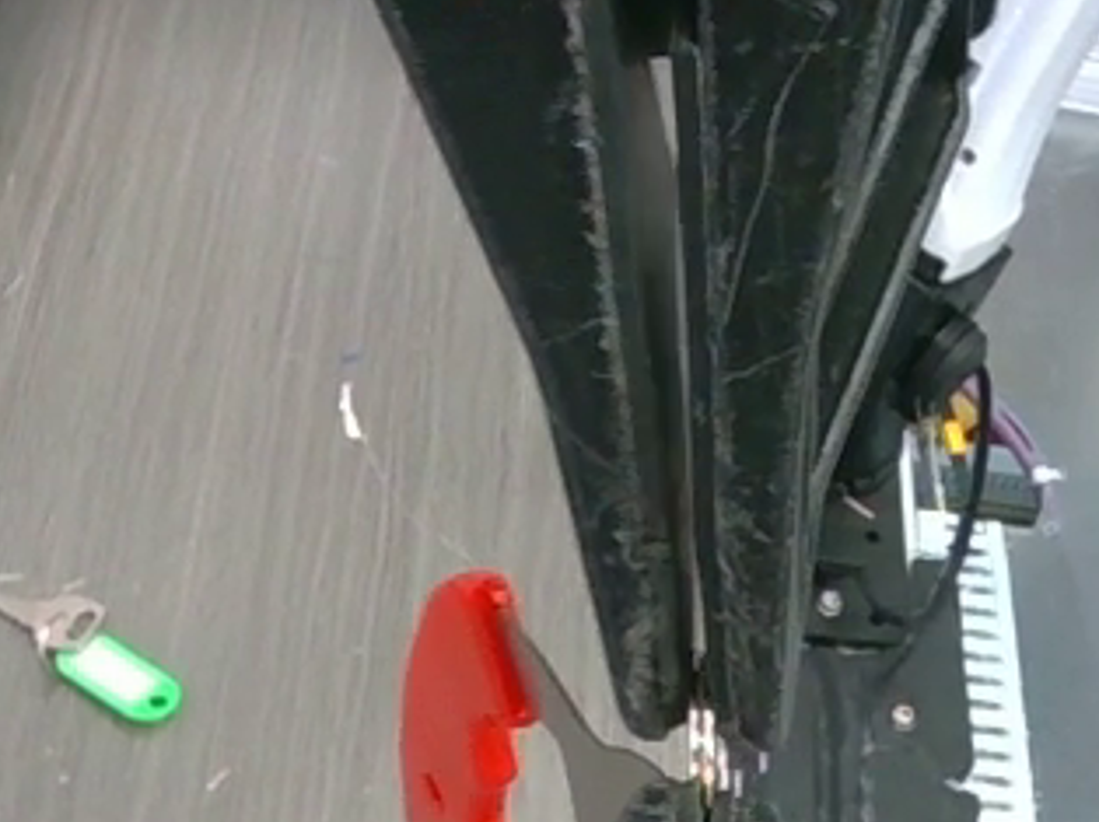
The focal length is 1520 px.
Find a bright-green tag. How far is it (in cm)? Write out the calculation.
Pixel: (96, 666)
Opposite edges: (78, 649), (169, 713)
Size in pixels = sqrt((169 - 78)**2 + (713 - 649)**2) = 111 px
True size ~ 4.0 cm
Distance = focal length * true size / size in pixels = 1520 * 4.0 / 111 = 54.8 cm
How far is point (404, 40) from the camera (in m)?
0.115
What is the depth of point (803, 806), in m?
0.570
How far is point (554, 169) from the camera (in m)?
0.120
